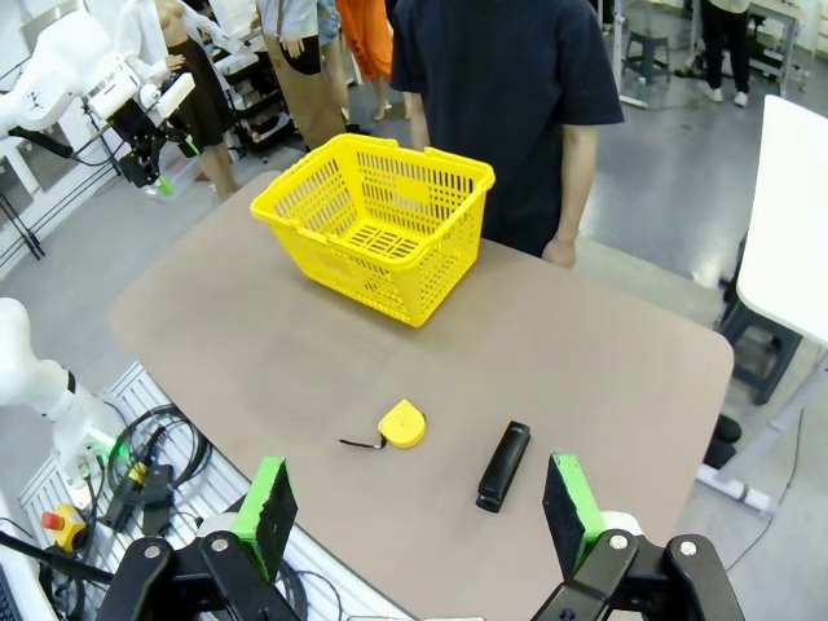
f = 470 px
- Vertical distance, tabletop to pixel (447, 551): 0 centimeters.
